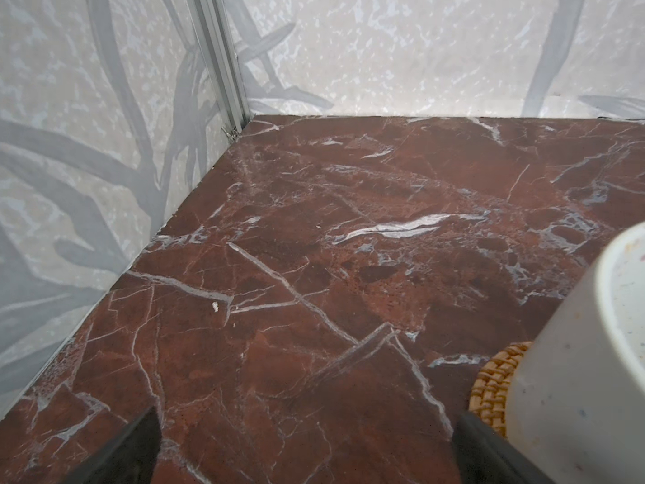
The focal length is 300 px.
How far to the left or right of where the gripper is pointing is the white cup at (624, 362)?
Probably 0.074 m to the right.
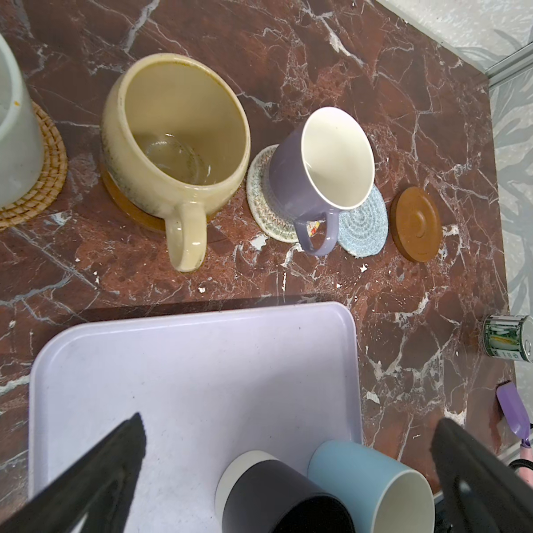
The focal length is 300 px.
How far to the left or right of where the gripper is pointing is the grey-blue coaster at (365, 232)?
Probably 0.106 m to the right.
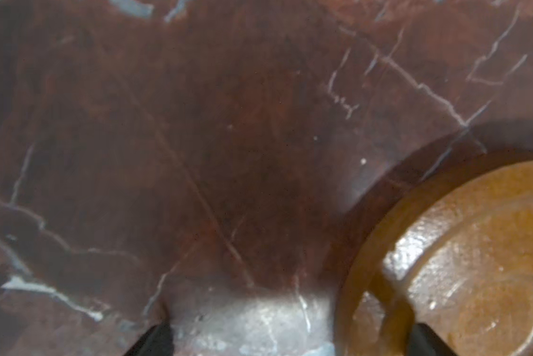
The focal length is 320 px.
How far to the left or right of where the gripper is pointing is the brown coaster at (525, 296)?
Probably 0.077 m to the right.
